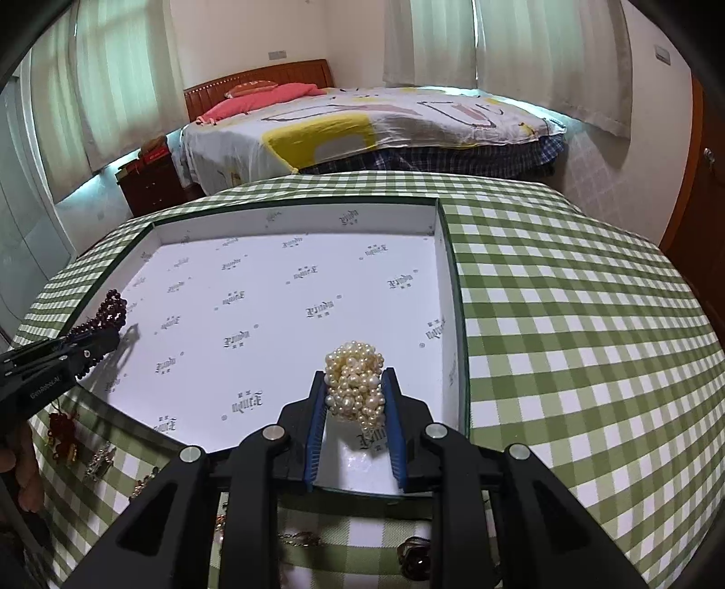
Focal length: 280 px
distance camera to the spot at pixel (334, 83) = 80.2 in
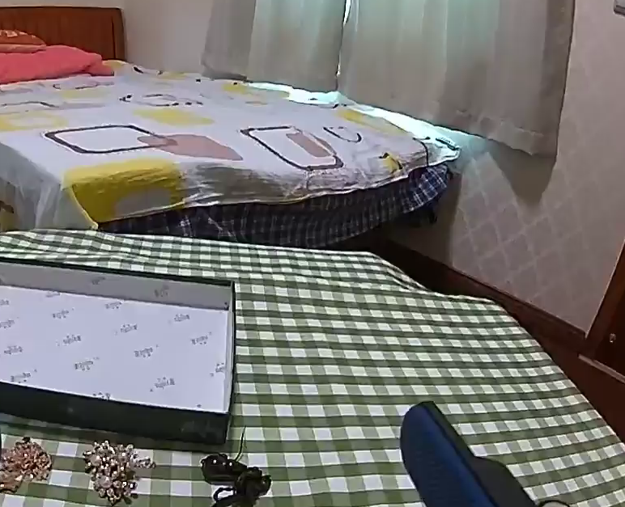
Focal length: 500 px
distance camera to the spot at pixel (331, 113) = 68.9 in
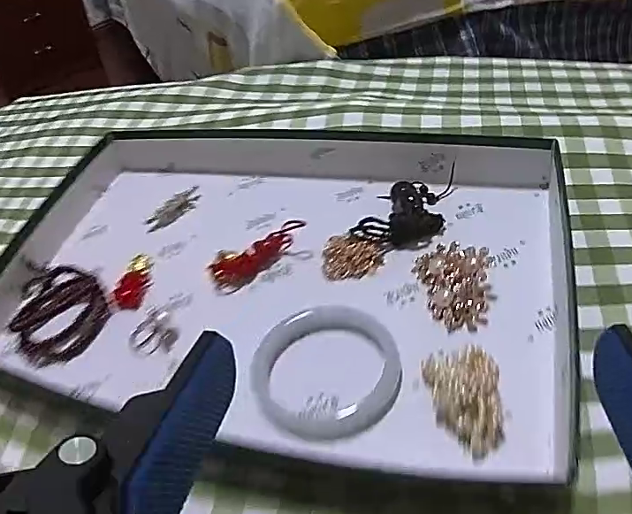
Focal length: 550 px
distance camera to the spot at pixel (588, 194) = 12.1 in
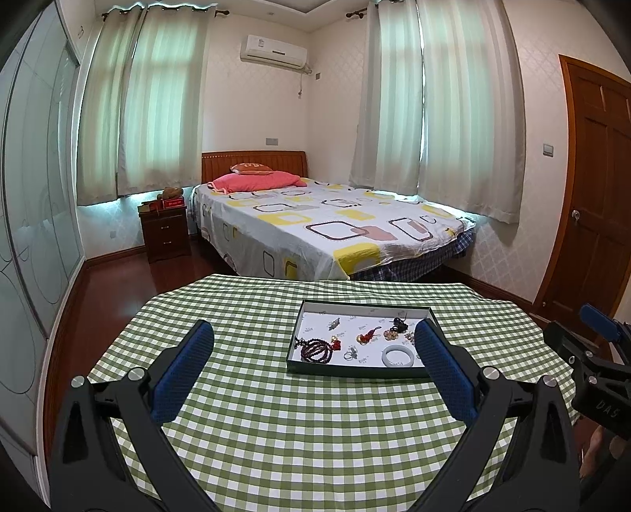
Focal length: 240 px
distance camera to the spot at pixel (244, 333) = 20.5 in
